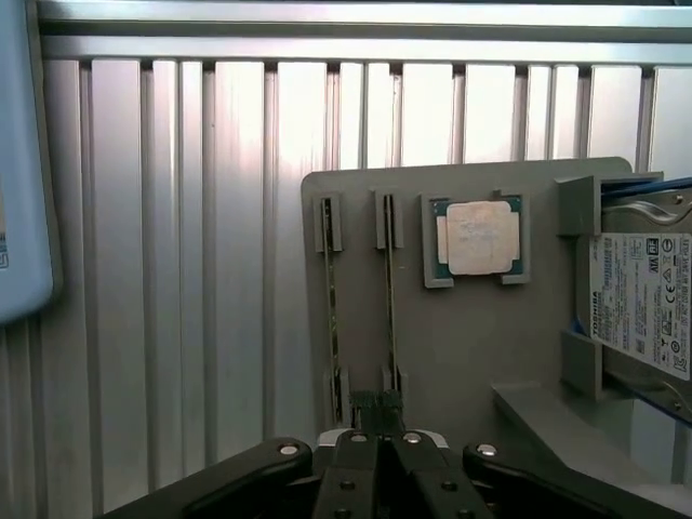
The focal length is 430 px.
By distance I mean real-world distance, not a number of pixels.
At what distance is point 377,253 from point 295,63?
13.1 centimetres

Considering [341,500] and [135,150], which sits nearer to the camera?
[341,500]

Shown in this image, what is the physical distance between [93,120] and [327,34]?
16.0 cm

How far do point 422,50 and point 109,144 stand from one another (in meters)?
0.209

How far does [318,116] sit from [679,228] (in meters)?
0.200

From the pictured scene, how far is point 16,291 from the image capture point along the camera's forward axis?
0.243 metres

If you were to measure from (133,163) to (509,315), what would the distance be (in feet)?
0.855

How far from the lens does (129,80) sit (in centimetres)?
27.0

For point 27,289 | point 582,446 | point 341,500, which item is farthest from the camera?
point 27,289

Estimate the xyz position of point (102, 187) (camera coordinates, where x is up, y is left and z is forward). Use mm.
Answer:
(50, 158, 275)

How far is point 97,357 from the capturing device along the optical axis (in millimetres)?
282

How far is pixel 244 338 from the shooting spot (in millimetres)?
281

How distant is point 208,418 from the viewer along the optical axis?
0.285 meters

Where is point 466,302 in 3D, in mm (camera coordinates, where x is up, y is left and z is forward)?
(-24, -77, 270)

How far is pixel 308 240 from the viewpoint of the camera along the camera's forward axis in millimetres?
271

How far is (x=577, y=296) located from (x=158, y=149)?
0.919 ft

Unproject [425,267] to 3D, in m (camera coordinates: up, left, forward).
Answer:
(-0.002, -0.049, 0.258)

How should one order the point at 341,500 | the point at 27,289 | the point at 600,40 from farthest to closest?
1. the point at 600,40
2. the point at 27,289
3. the point at 341,500

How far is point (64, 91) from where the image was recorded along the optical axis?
270 millimetres

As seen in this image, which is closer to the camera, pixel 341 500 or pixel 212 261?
pixel 341 500

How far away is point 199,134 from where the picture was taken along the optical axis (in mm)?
273

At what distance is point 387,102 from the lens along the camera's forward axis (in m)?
0.270

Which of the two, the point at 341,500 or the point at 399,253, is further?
the point at 399,253
